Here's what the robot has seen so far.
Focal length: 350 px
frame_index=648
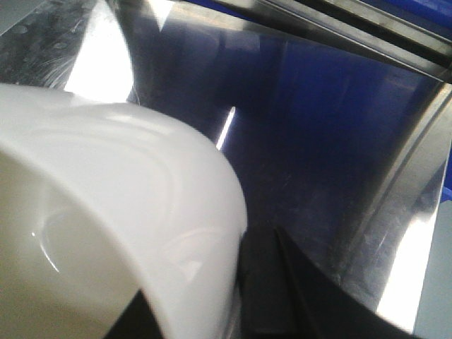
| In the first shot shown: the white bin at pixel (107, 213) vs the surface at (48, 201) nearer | white bin at pixel (107, 213) |
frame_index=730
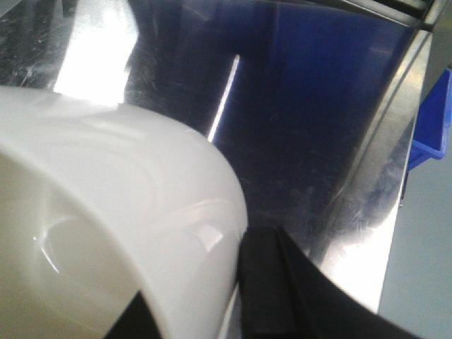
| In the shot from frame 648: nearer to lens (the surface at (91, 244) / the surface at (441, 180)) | surface at (91, 244) |
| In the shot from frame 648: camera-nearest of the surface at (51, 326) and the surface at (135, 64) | surface at (51, 326) |
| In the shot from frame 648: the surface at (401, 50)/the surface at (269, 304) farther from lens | surface at (401, 50) |
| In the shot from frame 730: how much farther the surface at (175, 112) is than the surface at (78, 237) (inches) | 9.5 |
